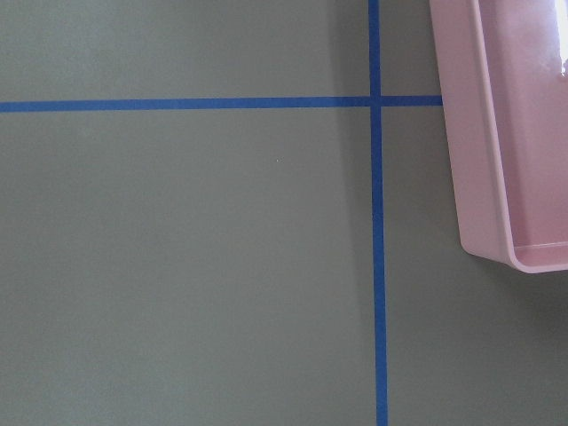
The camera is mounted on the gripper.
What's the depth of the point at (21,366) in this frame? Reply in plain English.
0.375 m or so.
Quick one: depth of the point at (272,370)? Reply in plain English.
Depth: 0.369 m.
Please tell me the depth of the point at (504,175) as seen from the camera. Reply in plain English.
0.371 m or so.
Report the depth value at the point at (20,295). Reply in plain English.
The point at (20,295) sits about 0.379 m away.
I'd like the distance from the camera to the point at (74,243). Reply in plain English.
Looks like 0.380 m.
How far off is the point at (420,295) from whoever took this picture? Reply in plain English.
Maybe 0.370 m.
